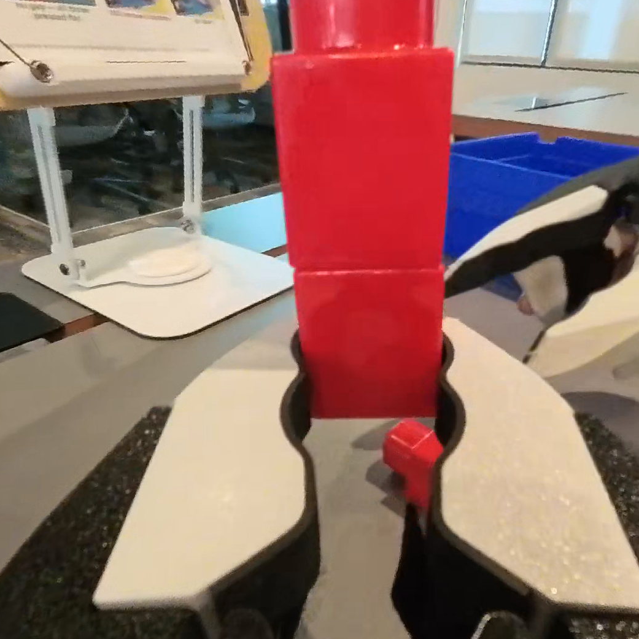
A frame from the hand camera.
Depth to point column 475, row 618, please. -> 0.068 m
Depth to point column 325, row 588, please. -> 0.192 m
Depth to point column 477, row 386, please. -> 0.096 m
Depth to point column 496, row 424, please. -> 0.086 m
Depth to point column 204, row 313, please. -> 0.399 m
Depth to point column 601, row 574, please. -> 0.059 m
